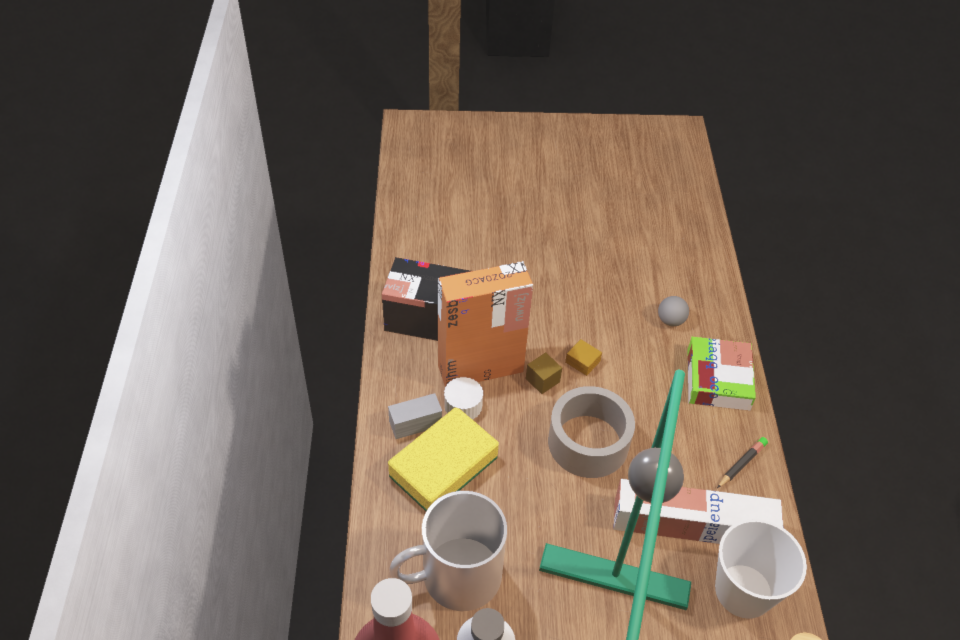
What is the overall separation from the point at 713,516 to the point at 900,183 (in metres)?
2.127

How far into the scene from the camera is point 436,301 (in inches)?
47.17

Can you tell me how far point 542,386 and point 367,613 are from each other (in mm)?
343

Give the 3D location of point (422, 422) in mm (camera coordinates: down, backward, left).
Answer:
(120, -1150, 68)

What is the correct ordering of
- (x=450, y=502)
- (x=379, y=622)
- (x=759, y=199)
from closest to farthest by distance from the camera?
(x=379, y=622) → (x=450, y=502) → (x=759, y=199)

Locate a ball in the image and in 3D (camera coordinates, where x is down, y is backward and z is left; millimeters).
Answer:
(673, 311), at (-11, -1252, -247)

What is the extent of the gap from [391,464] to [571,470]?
0.208 metres

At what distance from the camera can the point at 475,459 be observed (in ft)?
3.625

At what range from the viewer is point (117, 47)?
10.296ft

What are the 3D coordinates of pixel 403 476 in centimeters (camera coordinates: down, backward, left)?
(17.4, -108.9, 8.5)

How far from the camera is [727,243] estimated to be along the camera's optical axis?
138.1cm

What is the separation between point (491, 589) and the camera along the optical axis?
1.012m

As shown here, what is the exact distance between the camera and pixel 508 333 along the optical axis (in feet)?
3.786

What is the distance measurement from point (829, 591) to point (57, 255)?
2041 mm

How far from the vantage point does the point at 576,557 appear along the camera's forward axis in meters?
1.055

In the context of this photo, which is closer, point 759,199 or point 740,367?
point 740,367

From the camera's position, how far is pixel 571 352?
1.223 meters

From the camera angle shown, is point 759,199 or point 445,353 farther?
point 759,199
